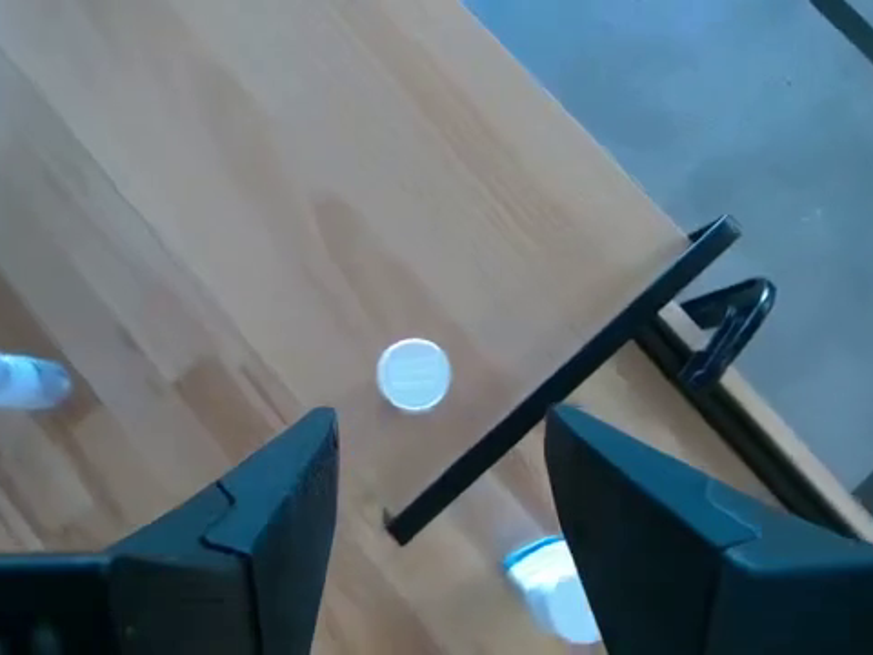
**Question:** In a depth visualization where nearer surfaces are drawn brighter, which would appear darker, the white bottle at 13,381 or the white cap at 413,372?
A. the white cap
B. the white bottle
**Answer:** B

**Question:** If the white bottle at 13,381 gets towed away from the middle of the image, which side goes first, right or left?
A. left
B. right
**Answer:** A

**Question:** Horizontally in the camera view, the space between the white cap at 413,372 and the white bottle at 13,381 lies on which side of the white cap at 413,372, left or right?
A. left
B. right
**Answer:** A

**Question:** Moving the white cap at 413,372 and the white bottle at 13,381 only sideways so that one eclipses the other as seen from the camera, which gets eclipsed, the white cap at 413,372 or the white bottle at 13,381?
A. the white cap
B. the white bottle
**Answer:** B

